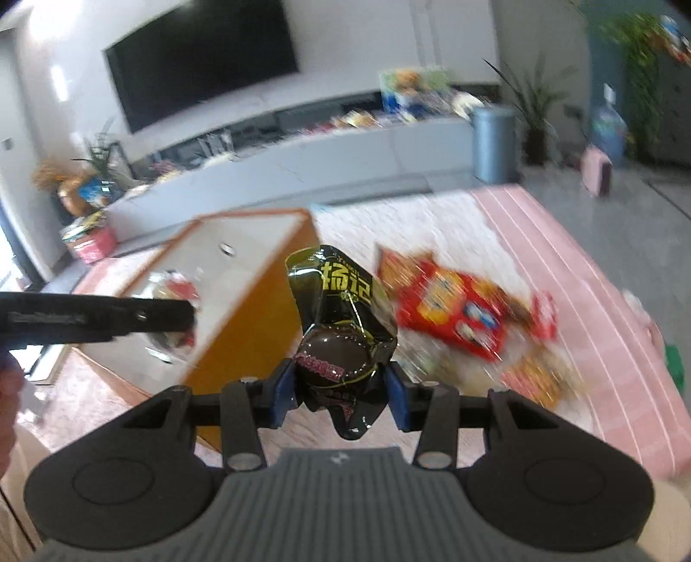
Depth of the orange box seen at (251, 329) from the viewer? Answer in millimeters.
Approximately 333 millimeters.
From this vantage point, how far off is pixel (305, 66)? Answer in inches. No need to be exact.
Around 61 inches.
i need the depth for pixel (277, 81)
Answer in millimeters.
Close to 1604 millimeters.
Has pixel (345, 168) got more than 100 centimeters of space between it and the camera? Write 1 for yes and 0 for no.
1
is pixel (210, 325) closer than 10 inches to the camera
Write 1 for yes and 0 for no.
0
